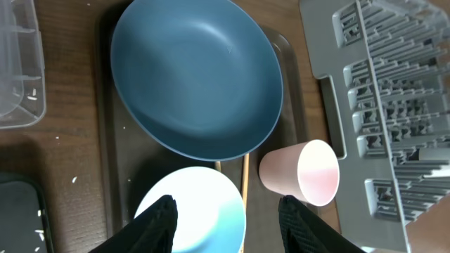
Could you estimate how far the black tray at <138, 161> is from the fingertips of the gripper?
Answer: About 17.8 cm.
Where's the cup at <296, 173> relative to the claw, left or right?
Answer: Right.
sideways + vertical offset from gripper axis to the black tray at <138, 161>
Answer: Left 9.5 cm, down 6.9 cm.
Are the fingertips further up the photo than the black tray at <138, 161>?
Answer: No.
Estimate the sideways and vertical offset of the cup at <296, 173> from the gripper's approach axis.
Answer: Right 7.7 cm, down 8.4 cm.
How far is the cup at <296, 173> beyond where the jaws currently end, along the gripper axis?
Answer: About 13.2 cm.
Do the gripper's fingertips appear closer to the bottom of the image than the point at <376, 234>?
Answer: No.
